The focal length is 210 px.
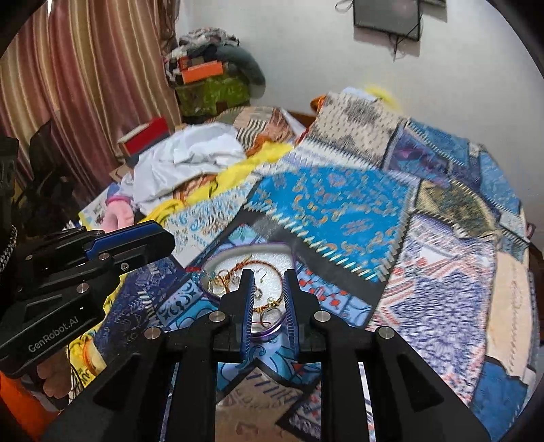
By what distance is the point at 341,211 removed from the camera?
28.2 centimetres

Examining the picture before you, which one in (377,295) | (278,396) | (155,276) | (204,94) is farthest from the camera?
(204,94)

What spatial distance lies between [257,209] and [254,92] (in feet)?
5.439

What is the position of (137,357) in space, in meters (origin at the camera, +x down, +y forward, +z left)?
(0.044, 0.051, 0.043)

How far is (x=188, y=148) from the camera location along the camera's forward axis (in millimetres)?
715

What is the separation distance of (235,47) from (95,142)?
48.25 inches

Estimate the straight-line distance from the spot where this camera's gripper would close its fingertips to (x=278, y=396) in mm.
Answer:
105

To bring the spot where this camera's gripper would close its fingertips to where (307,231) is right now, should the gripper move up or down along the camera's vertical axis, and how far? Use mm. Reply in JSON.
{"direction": "up", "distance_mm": 28}

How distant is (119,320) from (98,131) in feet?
5.112

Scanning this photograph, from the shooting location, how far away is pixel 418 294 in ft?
0.588

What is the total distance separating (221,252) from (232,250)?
0.043ft

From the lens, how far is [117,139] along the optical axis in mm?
1245

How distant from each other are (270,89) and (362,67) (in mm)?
767

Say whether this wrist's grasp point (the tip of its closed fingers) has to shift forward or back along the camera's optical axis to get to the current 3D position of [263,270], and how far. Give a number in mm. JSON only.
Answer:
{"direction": "forward", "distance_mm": 85}

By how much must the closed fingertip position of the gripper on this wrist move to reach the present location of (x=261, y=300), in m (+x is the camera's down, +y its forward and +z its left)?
(0.035, 0.063, 0.004)

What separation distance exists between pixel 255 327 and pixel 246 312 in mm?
106

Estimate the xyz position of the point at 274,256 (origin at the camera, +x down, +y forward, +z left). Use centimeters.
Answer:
(3.4, 22.6, -1.0)

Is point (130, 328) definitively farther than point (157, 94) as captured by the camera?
No

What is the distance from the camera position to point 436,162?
439 mm

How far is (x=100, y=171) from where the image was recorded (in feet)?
3.933

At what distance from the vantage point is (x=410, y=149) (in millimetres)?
460

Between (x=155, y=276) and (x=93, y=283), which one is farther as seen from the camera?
(x=155, y=276)

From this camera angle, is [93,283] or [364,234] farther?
[364,234]

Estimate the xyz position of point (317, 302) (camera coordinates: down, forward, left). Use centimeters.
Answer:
(3.6, 9.0, -2.4)

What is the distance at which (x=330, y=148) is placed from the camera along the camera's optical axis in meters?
0.505

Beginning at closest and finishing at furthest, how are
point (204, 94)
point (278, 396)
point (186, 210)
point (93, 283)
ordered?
point (93, 283) → point (278, 396) → point (186, 210) → point (204, 94)

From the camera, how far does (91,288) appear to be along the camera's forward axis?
6.6 cm
